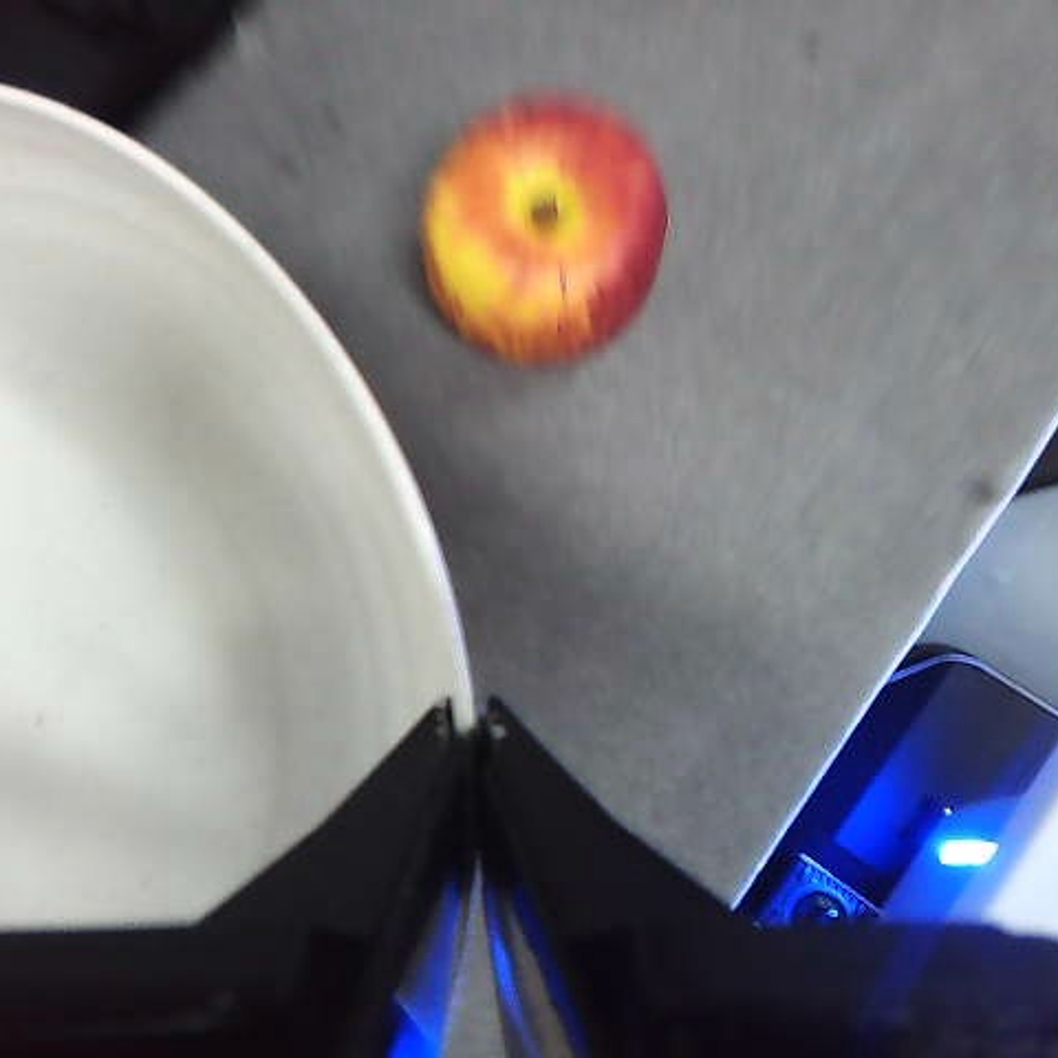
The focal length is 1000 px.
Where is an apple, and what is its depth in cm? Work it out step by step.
Position in the image: (547, 203)
Edges: (422, 229), (664, 229)
Size in the image = 664 - 422 = 242 px
Physical size ~ 7.3 cm
Distance = focal length * physical size / size in the image = 1000 * 7.3 / 242 = 30.2 cm
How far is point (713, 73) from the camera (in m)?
0.36
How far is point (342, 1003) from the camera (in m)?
0.07
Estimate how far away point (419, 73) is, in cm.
37.3
